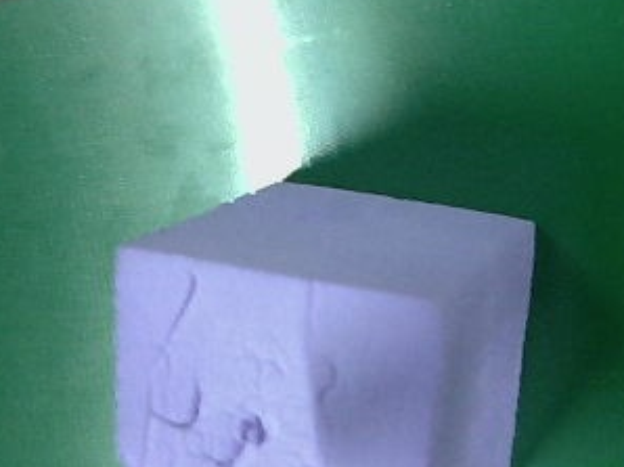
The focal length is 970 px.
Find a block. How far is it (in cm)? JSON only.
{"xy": [319, 340], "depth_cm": 15.5}
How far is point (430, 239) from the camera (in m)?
0.18
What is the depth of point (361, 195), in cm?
20.7
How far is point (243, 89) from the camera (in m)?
0.21
